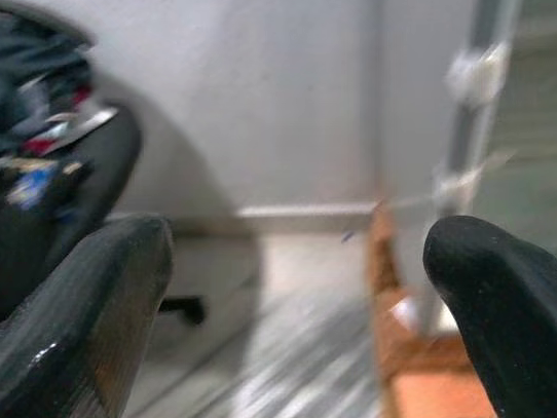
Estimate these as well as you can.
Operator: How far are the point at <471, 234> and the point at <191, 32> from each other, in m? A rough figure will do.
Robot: 0.80 m
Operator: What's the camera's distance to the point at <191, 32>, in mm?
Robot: 778 mm
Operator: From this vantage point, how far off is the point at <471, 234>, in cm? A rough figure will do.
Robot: 8 cm
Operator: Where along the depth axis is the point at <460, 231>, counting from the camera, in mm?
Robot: 86 mm
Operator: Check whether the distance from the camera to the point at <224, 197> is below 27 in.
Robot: no
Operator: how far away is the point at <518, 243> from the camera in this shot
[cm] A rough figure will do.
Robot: 7 cm
